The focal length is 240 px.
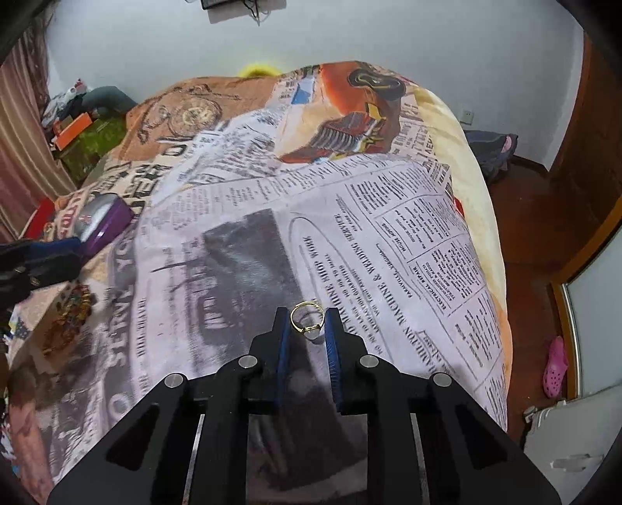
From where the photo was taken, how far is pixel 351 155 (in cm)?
24.0

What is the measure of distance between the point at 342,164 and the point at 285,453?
0.767 feet

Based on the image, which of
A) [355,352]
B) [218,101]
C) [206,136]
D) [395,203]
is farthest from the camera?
[218,101]

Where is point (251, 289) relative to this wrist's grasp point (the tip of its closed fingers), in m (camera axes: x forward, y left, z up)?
(0.017, 0.033, 0.016)

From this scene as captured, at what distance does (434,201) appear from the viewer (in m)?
0.186

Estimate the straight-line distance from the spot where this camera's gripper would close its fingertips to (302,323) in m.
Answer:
0.005

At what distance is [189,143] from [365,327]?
13.09 inches

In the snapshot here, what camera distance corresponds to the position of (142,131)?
42.4cm

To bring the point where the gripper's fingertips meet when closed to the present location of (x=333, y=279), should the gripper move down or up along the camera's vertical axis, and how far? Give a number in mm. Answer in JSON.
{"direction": "up", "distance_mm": 22}

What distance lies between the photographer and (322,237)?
0.562 feet

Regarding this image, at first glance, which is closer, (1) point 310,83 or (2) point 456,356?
(2) point 456,356

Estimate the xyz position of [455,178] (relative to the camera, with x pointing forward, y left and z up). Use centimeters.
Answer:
(27.9, -21.7, 11.2)

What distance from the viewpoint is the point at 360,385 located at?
0.072 m

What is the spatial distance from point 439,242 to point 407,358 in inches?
3.60

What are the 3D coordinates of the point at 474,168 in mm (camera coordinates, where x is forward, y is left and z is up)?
(304, -284, 147)

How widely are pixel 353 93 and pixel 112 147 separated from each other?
161.0 centimetres

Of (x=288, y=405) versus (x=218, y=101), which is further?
(x=218, y=101)

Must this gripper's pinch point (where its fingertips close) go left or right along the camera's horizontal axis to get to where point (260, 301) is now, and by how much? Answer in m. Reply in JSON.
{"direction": "left", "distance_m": 0.026}

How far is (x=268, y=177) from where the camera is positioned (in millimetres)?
215

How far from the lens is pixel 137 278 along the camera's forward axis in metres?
0.146

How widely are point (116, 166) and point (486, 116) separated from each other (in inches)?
70.65

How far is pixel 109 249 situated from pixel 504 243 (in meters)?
1.229

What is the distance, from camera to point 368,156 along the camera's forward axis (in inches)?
9.24

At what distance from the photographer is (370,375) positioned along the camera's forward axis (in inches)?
2.86

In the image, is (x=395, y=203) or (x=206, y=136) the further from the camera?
(x=206, y=136)

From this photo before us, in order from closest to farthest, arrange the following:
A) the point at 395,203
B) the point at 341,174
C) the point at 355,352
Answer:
the point at 355,352 → the point at 395,203 → the point at 341,174

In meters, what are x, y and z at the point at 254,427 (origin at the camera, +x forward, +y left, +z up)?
(0.089, 0.023, -0.079)
